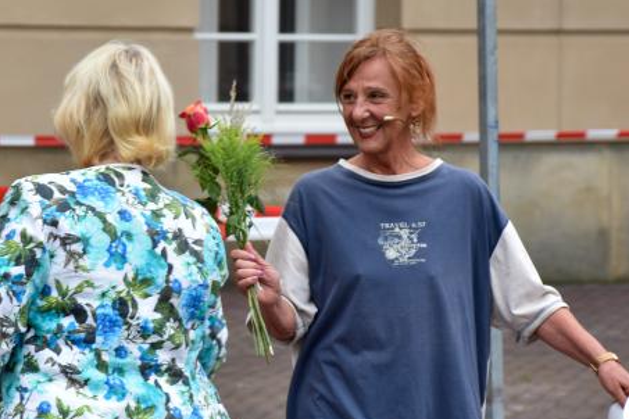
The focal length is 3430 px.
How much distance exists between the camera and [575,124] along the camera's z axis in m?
23.1

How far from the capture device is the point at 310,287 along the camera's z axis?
23.1ft

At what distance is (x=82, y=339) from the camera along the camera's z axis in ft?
20.4

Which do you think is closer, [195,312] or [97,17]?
[195,312]

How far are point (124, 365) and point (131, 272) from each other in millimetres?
179

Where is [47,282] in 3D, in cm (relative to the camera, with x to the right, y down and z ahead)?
(-49, 13, 627)

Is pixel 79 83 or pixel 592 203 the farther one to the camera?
pixel 592 203

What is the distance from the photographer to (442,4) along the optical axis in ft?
74.0

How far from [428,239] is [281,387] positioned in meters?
9.65

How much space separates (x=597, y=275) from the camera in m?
23.2

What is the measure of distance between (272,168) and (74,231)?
1226 mm

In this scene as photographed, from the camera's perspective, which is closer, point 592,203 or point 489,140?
point 489,140

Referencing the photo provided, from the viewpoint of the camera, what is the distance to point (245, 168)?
7.06 metres

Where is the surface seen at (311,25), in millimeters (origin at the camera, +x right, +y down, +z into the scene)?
(-19, -1261, 23487)

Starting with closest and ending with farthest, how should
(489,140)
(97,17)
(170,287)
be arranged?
(170,287), (489,140), (97,17)

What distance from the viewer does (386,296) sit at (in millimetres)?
6841

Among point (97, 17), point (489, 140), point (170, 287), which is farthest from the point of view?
point (97, 17)

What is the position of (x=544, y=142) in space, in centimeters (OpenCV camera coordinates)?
(154, -45, 2293)

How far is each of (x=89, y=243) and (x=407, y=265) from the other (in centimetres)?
84

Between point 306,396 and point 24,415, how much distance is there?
0.95m

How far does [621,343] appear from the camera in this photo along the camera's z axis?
18807 millimetres

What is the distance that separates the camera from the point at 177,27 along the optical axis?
21672 millimetres

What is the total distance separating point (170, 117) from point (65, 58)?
48.5 feet
